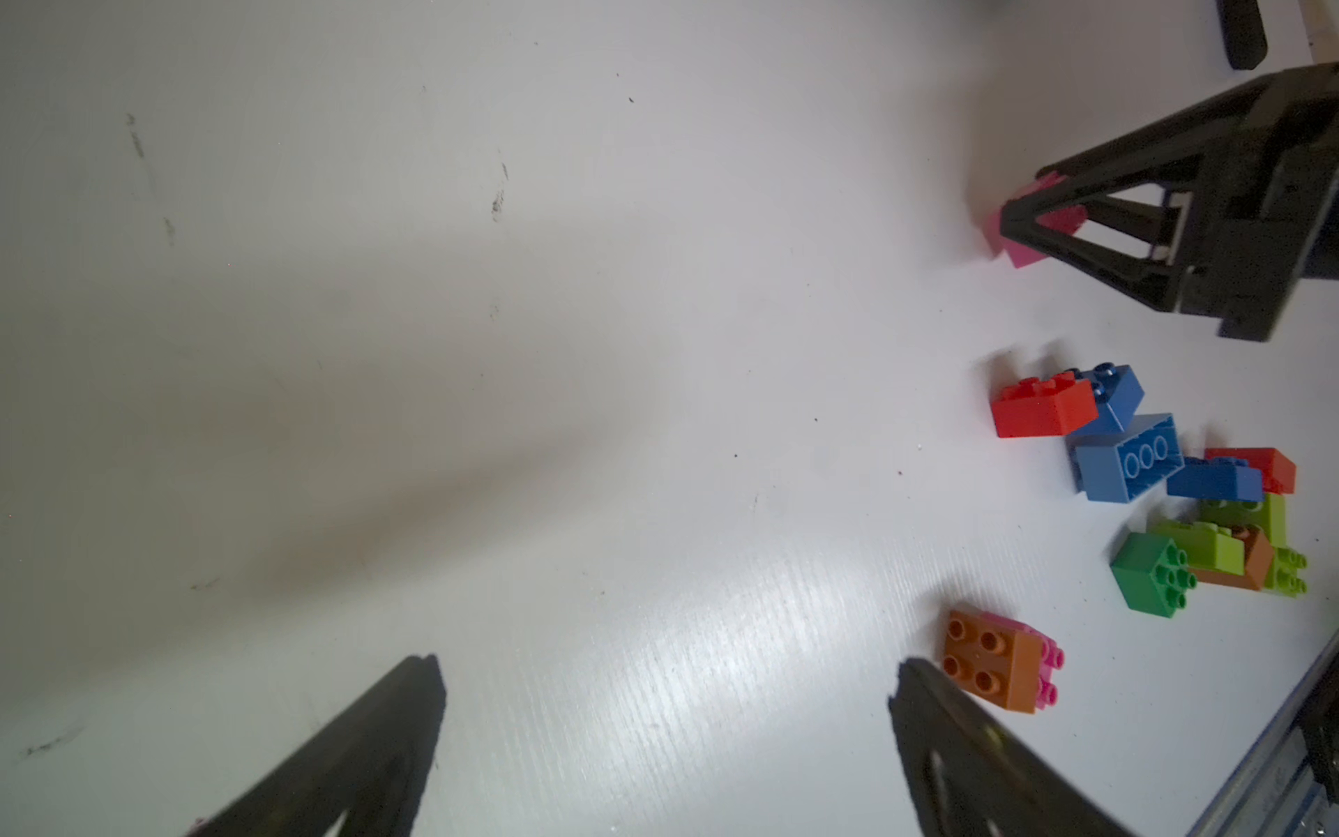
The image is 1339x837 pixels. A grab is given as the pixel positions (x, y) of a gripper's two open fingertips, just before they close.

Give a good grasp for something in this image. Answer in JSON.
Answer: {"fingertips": [[1008, 361], [1036, 453]]}

